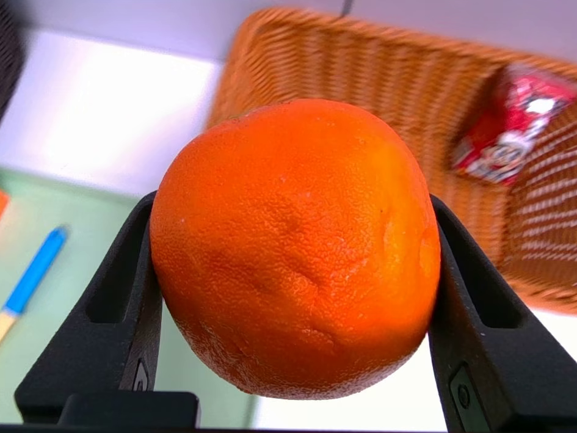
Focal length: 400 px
Q: Report the depth value at the spot at (252, 263). Measure in inches. Spell it out.
A: Three inches.
Q: How do the spot at (226, 241) and the spot at (258, 399) compare, which is closer to the camera?
A: The spot at (226, 241).
Q: Say the depth of the spot at (324, 291). Measure in inches. Spell it out.
A: Three inches.
Q: I need to know: is the spot at (447, 220) nearer the camera than the spot at (495, 333) is?
A: No.
Q: Work out how far the spot at (291, 168) is from the camera's viewpoint. Measure in inches. Spell it out.
A: Three inches.
Q: Tell me the distance between the spot at (447, 220) and the spot at (252, 263). Measure in inches. Spell it out.
A: Two inches.
